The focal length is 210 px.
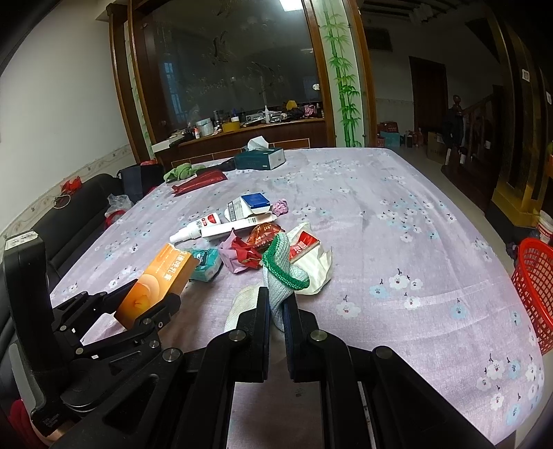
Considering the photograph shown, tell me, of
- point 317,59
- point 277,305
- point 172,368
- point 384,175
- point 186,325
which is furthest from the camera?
point 317,59

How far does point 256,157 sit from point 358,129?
876 mm

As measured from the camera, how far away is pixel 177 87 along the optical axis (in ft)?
3.733

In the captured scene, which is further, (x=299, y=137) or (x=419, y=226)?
(x=299, y=137)

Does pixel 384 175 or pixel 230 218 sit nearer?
pixel 230 218

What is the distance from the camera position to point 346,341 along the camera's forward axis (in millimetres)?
168

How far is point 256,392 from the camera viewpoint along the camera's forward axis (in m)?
0.141

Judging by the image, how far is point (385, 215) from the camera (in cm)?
32.1

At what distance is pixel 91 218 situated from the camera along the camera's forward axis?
0.971m

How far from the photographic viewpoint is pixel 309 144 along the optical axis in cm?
110.3

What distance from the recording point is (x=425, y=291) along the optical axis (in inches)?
7.31

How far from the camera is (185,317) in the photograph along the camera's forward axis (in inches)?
8.68

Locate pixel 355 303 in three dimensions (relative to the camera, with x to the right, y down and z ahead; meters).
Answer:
(0.086, 0.067, 0.201)

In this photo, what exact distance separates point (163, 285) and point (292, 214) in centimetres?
25.7

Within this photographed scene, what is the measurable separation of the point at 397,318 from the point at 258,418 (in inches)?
6.13

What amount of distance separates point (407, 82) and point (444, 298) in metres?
4.888

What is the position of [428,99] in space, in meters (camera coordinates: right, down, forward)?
(3.242, -2.894, 2.790)
